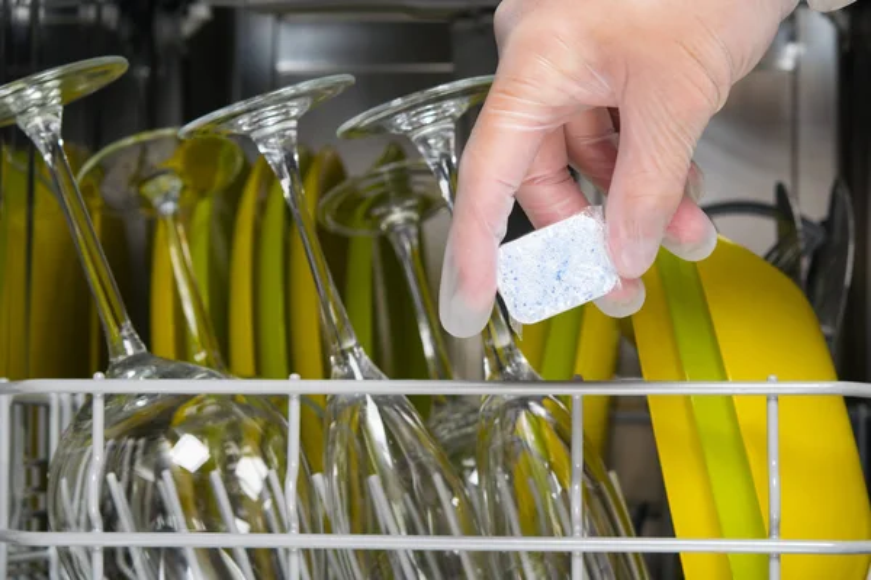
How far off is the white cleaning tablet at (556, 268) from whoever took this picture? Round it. 0.51 metres
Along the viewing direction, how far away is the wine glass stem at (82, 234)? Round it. 0.61 metres
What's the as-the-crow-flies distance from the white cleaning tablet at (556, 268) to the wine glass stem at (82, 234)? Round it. 0.19 metres
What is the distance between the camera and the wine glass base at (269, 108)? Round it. 0.58 metres
